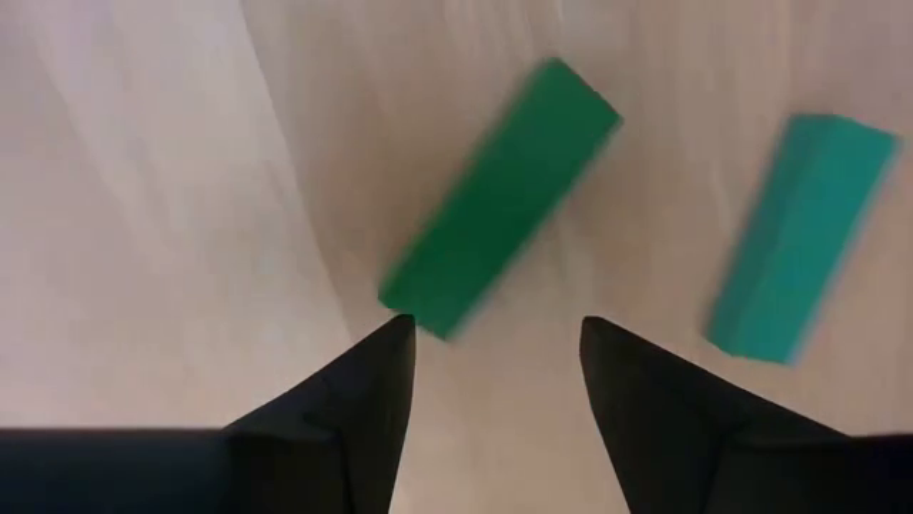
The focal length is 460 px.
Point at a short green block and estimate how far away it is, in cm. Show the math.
Location: (537, 150)
Edge pixels: (464, 175), (534, 229)
Apparent size = sqrt((534 - 464)^2 + (229 - 175)^2) = 88 px
Real size ≈ 2.4 cm
Depth = focal length * real size / apparent size = 460 * 2.4 / 88 = 12.5 cm
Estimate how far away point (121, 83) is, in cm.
11.1
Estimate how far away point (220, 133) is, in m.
0.117
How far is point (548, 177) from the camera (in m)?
0.121
